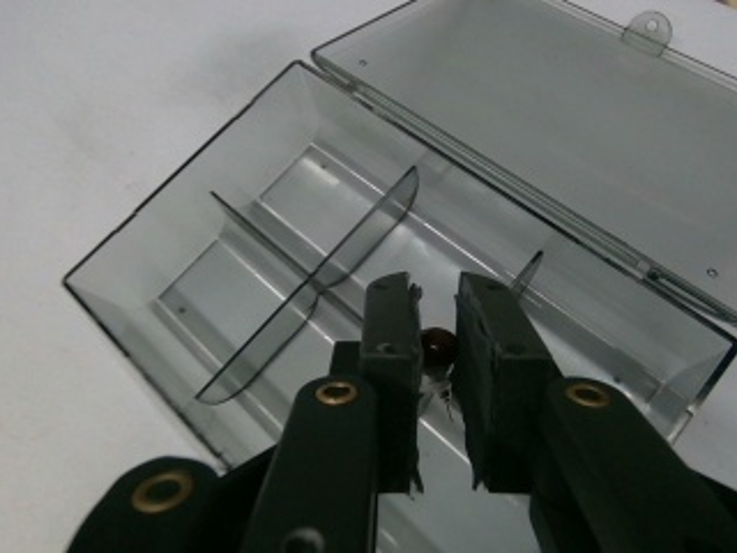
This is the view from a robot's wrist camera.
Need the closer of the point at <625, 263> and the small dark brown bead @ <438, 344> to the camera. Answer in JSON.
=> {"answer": "small dark brown bead @ <438, 344>"}
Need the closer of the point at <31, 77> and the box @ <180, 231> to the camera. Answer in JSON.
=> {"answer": "box @ <180, 231>"}
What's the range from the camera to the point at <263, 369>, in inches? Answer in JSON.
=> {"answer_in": 7.9}
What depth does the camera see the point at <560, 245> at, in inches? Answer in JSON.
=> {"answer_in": 6.4}
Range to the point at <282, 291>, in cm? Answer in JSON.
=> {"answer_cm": 21.2}
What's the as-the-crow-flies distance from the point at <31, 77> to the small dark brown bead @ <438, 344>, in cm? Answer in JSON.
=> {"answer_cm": 31.0}
